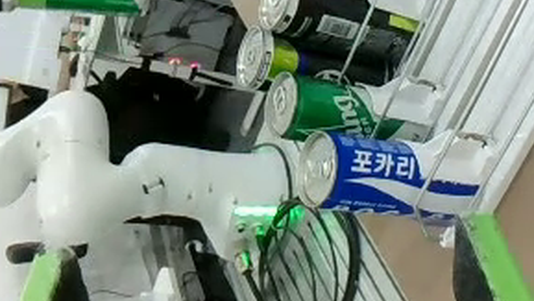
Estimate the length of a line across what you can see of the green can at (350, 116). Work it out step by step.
Actual span: about 13.8 cm
Endpoints: (266, 102), (428, 130)
Span in the image = sqrt((428 - 266)^2 + (130 - 102)^2) = 164 px
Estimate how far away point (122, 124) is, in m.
3.218
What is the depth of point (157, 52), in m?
3.376
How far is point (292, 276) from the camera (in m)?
1.002
